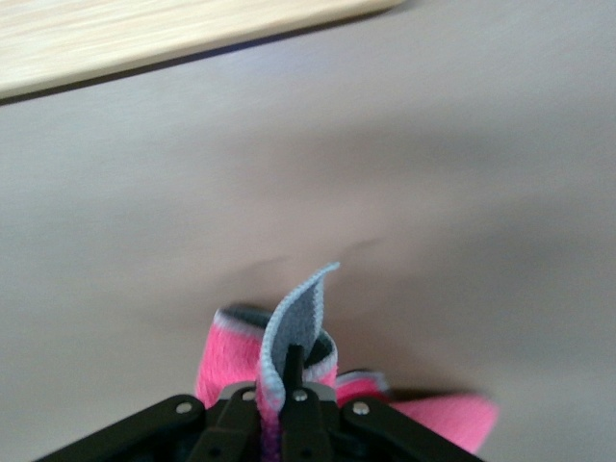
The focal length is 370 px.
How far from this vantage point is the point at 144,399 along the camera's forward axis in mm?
212

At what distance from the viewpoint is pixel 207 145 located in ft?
0.556

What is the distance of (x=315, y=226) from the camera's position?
0.182 m

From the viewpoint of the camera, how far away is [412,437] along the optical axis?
97 millimetres

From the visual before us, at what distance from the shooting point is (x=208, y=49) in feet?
0.510

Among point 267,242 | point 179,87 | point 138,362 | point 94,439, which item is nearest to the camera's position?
point 94,439

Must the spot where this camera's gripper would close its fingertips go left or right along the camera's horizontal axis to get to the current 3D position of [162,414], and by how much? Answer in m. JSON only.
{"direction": "left", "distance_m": 0.032}

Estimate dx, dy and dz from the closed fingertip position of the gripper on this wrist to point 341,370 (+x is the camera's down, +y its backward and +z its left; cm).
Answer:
(1.7, -4.3, -2.8)

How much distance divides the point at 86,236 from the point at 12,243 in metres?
0.038

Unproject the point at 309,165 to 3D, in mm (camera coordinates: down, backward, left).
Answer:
(-31, -173, 0)

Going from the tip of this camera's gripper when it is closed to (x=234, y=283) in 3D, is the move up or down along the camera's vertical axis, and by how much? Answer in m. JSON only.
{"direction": "up", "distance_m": 0.034}

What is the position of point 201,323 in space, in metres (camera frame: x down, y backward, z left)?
(0.048, -0.197, 0.058)

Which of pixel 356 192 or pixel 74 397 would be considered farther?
pixel 74 397

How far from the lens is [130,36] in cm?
14.6

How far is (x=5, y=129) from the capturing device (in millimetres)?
167

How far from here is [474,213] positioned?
0.180 metres

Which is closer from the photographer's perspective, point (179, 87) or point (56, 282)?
point (179, 87)

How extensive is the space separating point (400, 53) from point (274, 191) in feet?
0.267

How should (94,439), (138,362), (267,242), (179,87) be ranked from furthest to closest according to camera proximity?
(138,362) → (267,242) → (179,87) → (94,439)

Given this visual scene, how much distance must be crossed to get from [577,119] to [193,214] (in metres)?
0.183

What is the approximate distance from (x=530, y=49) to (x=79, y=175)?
0.689 ft

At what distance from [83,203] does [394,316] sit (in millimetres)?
165

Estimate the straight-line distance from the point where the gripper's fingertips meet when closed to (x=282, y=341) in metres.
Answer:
0.025

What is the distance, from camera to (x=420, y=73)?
0.161 metres

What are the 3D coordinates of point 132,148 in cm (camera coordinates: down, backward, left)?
(-3.8, -17.0, 8.2)

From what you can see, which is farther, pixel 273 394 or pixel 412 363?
pixel 412 363

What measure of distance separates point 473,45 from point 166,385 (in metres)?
0.231
